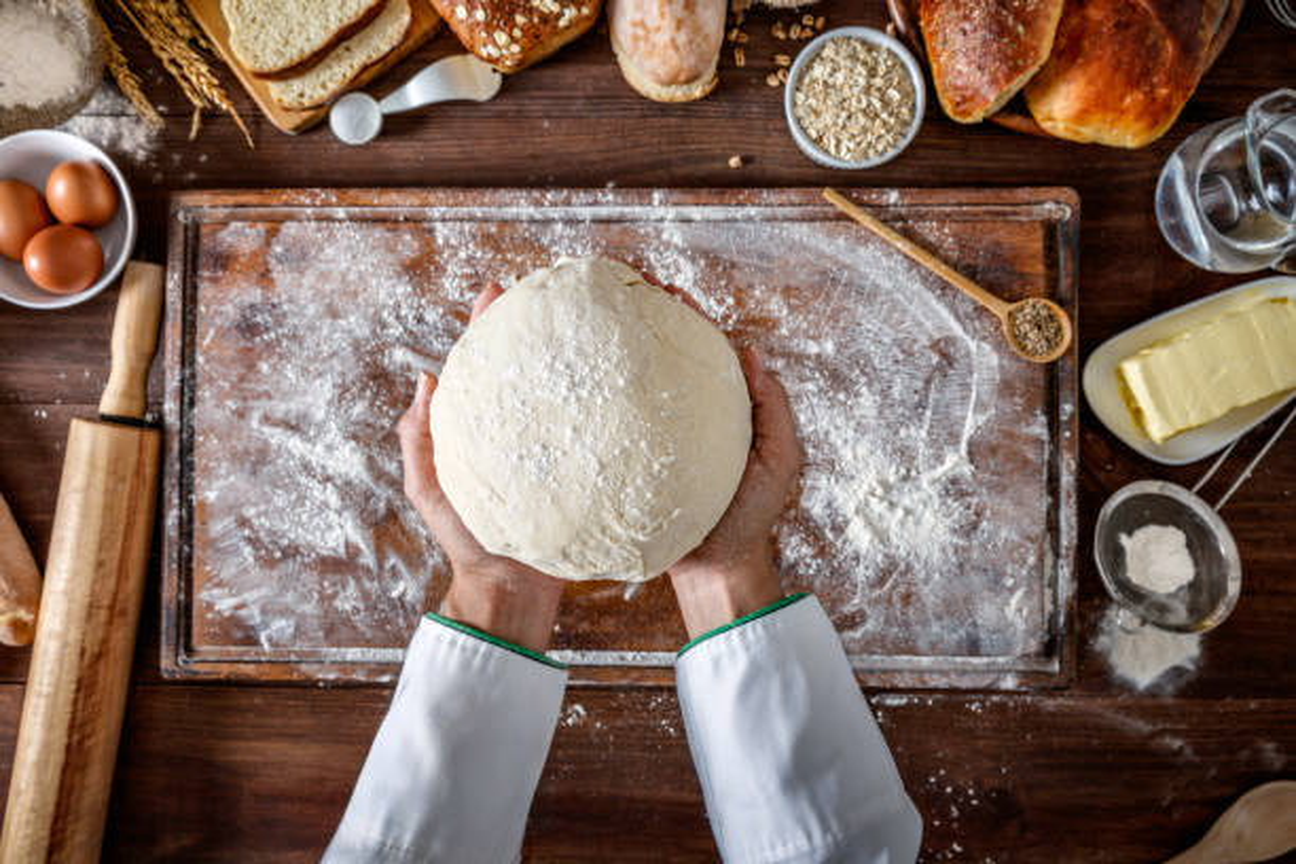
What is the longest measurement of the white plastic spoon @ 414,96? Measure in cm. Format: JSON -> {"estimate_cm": 14}
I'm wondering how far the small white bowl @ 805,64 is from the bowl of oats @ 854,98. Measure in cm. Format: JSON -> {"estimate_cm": 4}
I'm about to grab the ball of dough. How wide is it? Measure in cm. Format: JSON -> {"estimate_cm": 19}
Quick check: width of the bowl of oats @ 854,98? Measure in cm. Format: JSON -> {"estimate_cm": 10}
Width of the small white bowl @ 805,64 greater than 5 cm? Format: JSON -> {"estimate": true}
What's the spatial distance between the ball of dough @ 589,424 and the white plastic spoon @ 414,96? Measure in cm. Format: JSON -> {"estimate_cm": 34}
